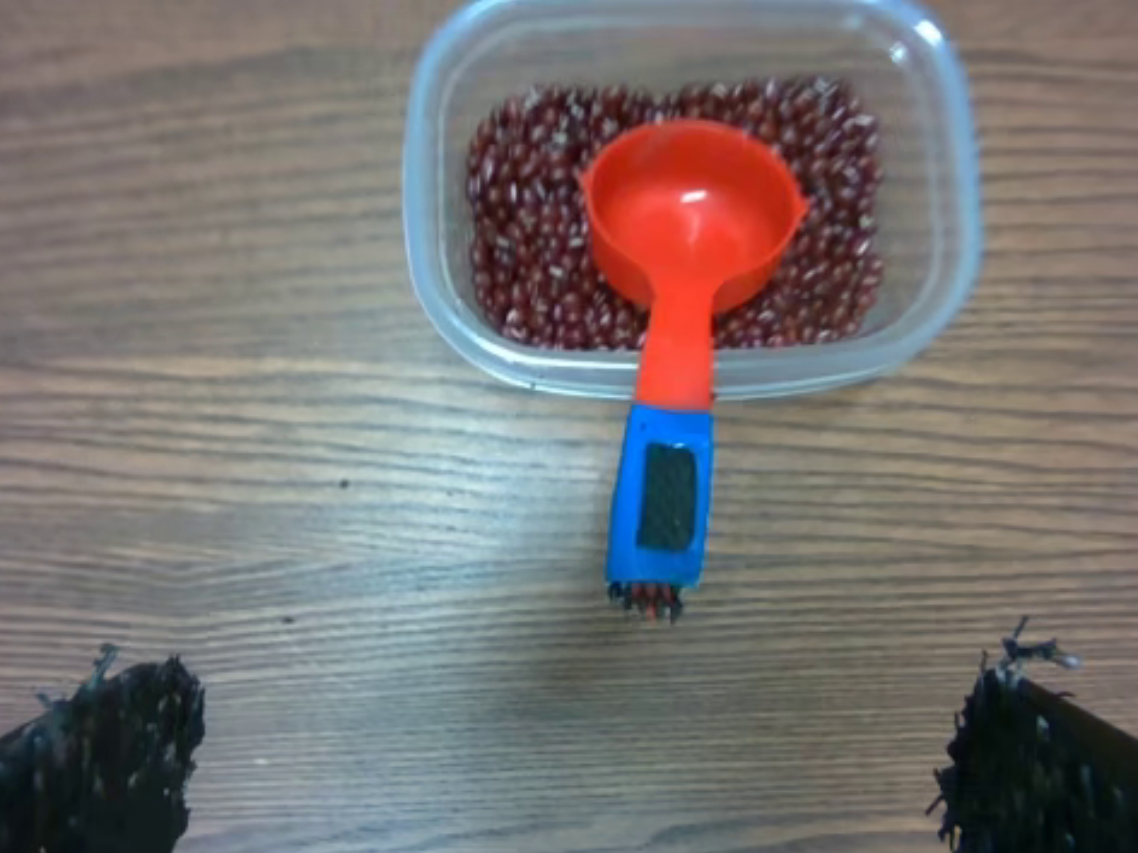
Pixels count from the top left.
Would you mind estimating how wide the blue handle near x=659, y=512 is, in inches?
Best guess: 0.9 in.
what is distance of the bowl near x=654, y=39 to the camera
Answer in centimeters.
The camera is 23.6 cm from the bowl near x=654, y=39.
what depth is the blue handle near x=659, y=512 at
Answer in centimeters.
Somewhere near 18.5 cm.
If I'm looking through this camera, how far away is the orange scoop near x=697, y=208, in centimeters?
Roughly 26.0 cm from the viewpoint.
